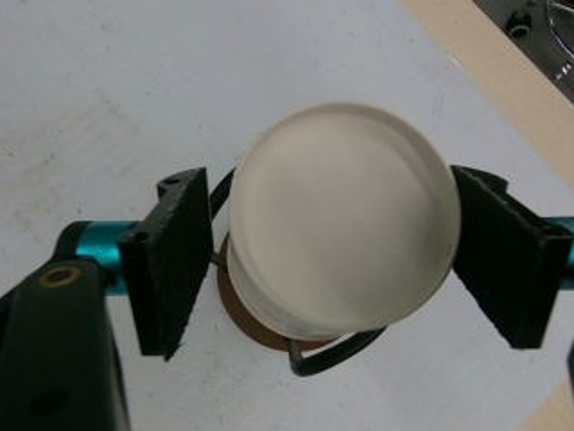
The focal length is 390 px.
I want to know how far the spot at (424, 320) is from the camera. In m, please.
0.272 m
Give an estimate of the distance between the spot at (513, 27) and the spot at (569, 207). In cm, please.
103.8 cm
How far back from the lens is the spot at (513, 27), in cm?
107.9 cm
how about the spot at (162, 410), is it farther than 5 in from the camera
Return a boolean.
true
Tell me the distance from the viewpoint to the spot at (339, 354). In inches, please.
5.6 in
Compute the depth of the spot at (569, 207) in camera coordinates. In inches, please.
11.5 in
